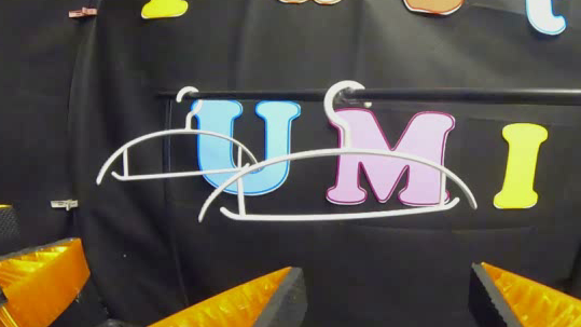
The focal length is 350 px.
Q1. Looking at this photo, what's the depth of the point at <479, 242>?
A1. About 33.5 inches.

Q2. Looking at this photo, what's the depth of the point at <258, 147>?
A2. About 36.2 inches.

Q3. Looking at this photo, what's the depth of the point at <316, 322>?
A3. About 36.4 inches.

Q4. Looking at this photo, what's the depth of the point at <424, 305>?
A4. About 34.8 inches.

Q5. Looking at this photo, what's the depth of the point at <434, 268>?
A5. About 34.3 inches.

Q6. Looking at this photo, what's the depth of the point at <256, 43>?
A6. About 35.7 inches.

